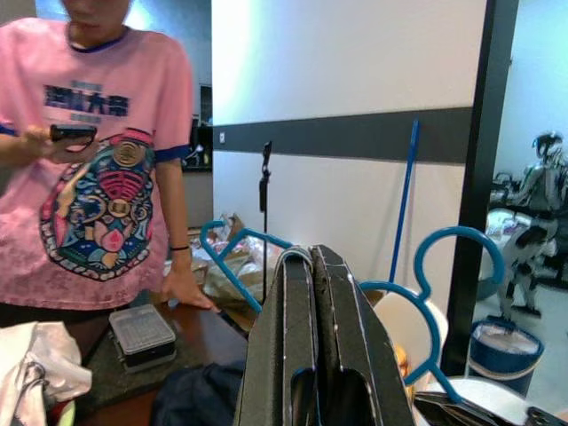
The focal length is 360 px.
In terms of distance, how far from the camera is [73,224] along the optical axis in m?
0.759

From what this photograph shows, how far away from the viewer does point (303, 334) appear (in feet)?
0.233

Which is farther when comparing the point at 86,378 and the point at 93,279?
the point at 93,279

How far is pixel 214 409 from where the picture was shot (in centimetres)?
47.3

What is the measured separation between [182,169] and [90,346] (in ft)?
1.446

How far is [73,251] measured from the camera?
76.5 centimetres

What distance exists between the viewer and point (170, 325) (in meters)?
0.803

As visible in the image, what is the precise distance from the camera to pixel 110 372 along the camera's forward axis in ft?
2.050

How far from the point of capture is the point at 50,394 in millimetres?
419

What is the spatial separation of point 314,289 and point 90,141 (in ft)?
2.504

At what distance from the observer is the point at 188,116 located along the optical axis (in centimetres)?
85.9

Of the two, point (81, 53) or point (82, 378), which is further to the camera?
point (81, 53)

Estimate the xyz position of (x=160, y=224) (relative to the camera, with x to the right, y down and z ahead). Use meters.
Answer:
(-0.313, 0.034, 0.903)

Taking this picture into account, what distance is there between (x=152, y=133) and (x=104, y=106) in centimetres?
11.2

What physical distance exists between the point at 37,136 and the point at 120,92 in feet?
0.601

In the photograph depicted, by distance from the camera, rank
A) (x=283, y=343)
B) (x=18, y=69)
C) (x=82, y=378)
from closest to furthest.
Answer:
(x=283, y=343) → (x=82, y=378) → (x=18, y=69)

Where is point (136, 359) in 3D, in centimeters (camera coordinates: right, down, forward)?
(-25.9, 25.8, 62.3)

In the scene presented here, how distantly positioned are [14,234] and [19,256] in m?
0.045

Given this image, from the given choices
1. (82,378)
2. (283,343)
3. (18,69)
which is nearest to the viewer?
(283,343)

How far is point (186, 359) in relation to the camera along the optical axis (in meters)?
0.673

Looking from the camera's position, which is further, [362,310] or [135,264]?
[135,264]

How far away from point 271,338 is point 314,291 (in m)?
0.020

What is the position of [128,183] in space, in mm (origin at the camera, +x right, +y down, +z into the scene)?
(-349, -63, 800)
